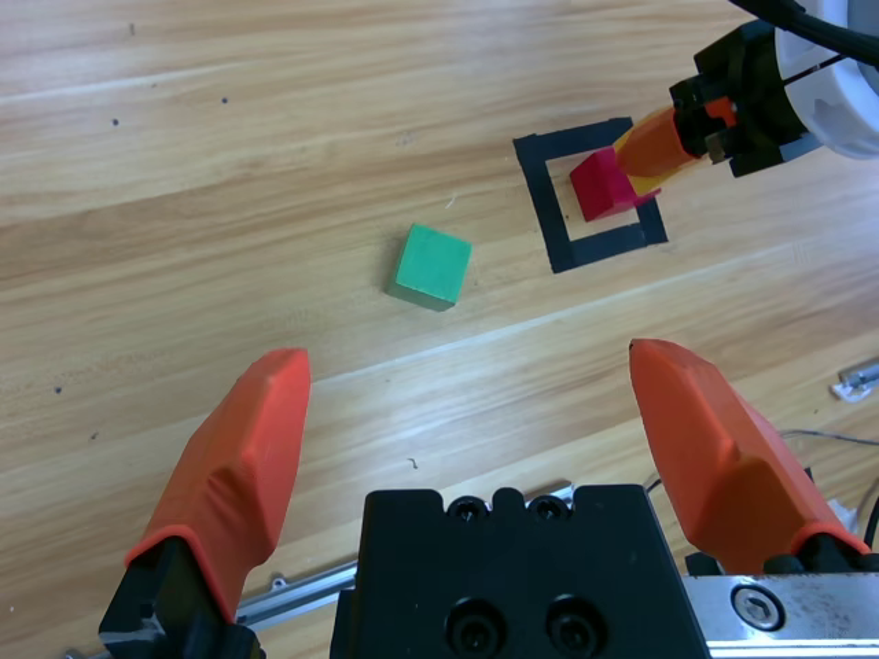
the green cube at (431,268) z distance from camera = 330 millimeters
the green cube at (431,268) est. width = 40 millimeters
